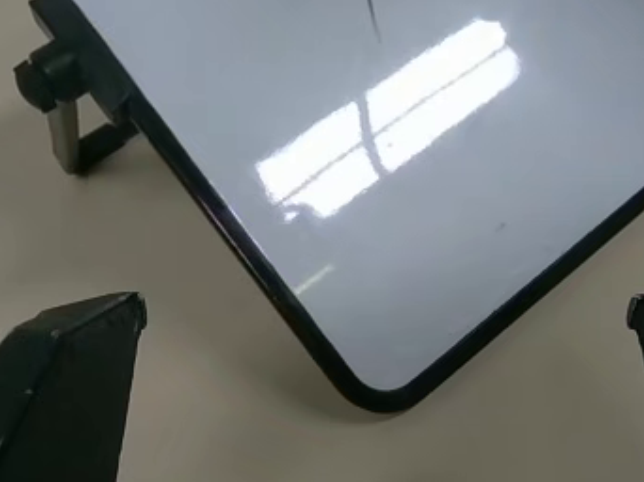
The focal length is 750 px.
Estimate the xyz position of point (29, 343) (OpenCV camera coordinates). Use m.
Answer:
(-0.029, 0.010, 0.075)

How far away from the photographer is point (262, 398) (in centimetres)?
17.6

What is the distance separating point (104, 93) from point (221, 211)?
36mm

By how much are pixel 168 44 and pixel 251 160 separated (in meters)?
0.033

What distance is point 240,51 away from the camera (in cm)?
17.3

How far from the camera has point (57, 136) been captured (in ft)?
0.741

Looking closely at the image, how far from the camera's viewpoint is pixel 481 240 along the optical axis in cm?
17.2

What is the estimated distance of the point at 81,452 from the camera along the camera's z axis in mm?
78

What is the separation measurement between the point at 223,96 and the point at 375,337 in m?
0.064

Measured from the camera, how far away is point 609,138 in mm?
184

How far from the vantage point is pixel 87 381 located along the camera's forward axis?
0.264ft

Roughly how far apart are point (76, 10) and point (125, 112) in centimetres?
2.6

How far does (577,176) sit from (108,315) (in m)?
0.128

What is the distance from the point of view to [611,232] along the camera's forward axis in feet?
0.584

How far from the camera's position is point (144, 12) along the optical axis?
6.76 inches

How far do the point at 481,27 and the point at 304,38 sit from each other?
4.5cm

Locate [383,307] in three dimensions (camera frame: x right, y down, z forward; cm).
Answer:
(1.3, 1.5, 16.3)

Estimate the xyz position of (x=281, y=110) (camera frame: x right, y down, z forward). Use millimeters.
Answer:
(-9, -30, 172)
